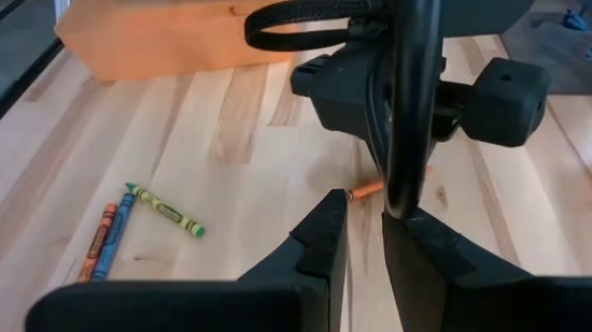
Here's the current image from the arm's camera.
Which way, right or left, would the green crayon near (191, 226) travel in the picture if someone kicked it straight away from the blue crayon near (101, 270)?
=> right
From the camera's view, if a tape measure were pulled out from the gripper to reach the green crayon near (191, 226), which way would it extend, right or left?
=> left
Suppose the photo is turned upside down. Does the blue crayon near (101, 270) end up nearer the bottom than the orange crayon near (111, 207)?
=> no
